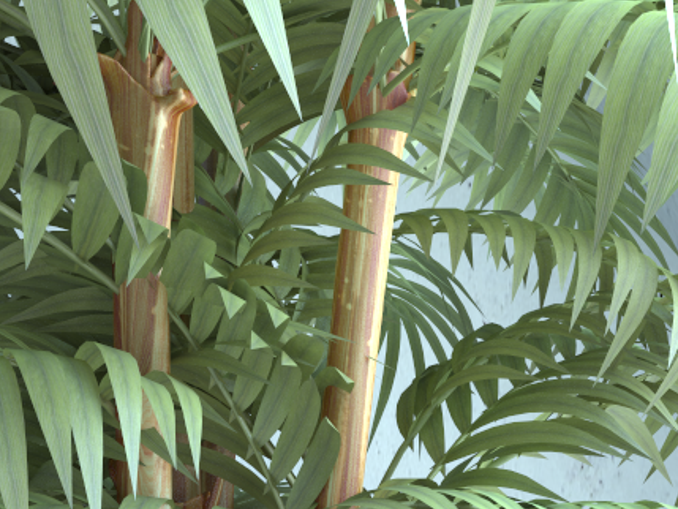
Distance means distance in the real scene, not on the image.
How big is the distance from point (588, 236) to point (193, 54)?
0.46 meters

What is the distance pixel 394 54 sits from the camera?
0.45 m

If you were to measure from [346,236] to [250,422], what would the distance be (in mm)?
103

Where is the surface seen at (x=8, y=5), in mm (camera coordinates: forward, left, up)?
(590, 136, 103)

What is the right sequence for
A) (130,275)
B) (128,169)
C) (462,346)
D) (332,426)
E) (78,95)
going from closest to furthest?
(78,95), (130,275), (128,169), (332,426), (462,346)

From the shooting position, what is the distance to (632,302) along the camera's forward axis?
67 centimetres

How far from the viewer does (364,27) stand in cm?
22

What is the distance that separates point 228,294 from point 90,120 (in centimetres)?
32

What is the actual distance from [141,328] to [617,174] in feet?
1.03

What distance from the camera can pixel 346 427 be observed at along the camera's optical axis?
649 mm

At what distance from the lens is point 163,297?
613 mm

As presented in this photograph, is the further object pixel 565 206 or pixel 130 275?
pixel 565 206

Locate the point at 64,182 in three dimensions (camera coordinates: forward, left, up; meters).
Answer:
(0.58, 0.11, 0.03)

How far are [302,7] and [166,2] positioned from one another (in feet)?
1.33

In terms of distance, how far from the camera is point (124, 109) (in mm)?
594

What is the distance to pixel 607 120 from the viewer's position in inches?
13.9

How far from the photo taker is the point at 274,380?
0.63 meters

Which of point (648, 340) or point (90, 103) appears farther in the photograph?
point (648, 340)

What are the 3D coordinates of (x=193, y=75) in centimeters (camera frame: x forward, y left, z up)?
(26, 3, 3)

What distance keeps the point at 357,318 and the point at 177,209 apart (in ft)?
0.35

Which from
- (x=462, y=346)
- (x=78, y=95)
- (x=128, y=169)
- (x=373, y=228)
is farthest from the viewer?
(x=462, y=346)

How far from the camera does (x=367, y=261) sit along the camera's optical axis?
648 mm

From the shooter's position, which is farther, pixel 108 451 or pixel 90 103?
pixel 108 451
